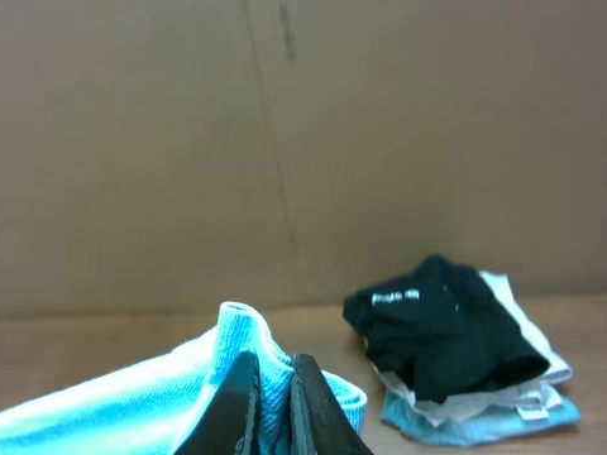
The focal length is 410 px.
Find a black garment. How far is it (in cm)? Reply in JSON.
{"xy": [441, 333], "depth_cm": 60.2}
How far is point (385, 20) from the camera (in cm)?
52.1
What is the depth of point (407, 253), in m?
0.77
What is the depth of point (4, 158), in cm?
72.4
